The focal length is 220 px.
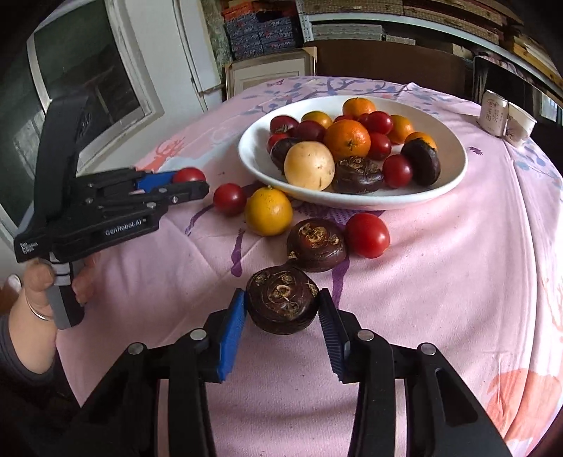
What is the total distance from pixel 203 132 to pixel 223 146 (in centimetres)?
10.5

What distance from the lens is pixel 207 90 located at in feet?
3.83

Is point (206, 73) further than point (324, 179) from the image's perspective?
Yes

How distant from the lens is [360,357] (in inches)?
2.65

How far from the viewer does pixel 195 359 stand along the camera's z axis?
6.0 centimetres

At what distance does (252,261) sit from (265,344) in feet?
0.21

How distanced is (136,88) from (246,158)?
1.33m

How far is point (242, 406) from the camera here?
9.6 centimetres

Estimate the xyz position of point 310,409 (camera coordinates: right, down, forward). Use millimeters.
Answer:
(15, 92, 91)

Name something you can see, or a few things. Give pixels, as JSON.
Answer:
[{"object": "dark brown water chestnut", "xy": [281, 304]}]

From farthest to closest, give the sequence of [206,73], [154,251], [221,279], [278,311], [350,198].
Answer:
1. [206,73]
2. [154,251]
3. [221,279]
4. [350,198]
5. [278,311]

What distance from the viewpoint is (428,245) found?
0.14m

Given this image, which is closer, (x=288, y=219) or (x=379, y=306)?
(x=379, y=306)

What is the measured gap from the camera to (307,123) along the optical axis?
20.5 cm

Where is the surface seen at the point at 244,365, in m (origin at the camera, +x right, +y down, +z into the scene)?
(-0.023, 0.076, 0.114)

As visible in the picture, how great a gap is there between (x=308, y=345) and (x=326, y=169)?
0.13m

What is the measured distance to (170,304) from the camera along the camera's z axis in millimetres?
149

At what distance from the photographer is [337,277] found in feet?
0.47
